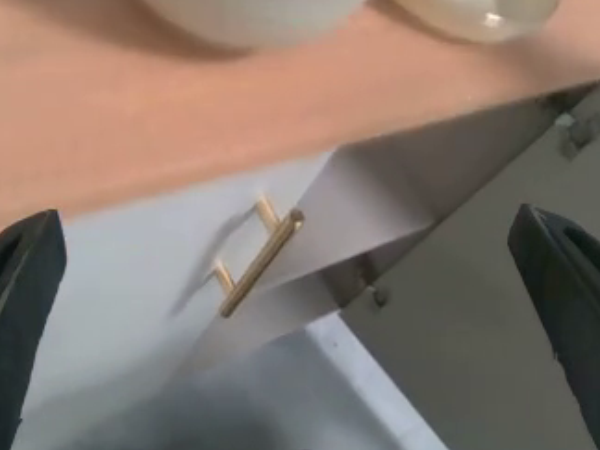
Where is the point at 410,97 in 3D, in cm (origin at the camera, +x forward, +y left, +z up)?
(31.8, -5.5, 6.5)

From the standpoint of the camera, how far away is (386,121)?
29.8cm

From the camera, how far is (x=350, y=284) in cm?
97.6

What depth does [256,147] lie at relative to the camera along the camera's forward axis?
25.1 cm

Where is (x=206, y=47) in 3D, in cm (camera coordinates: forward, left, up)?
(27.5, 4.3, 8.1)

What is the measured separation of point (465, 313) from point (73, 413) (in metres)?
0.517

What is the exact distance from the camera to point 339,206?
2.561 ft

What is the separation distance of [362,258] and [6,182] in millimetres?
772

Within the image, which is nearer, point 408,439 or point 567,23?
point 567,23

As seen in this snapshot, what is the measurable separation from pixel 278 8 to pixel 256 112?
47 mm

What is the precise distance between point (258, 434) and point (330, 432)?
138 mm

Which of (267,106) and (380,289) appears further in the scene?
(380,289)

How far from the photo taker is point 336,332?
1.135 meters

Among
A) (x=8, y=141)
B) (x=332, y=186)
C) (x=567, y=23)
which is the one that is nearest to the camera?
(x=8, y=141)

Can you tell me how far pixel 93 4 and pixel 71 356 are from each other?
0.882ft

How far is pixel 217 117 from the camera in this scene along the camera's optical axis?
25.1 cm

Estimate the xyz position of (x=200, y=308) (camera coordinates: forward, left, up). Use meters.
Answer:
(0.496, 0.084, -0.070)

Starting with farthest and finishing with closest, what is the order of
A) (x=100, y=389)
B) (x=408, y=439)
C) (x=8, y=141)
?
(x=408, y=439) → (x=100, y=389) → (x=8, y=141)

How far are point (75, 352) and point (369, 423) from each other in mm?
769

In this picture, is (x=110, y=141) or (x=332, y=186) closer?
(x=110, y=141)

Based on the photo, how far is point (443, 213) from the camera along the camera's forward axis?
0.811 m

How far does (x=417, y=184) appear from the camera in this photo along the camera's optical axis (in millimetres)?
838

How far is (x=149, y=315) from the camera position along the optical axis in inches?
17.16
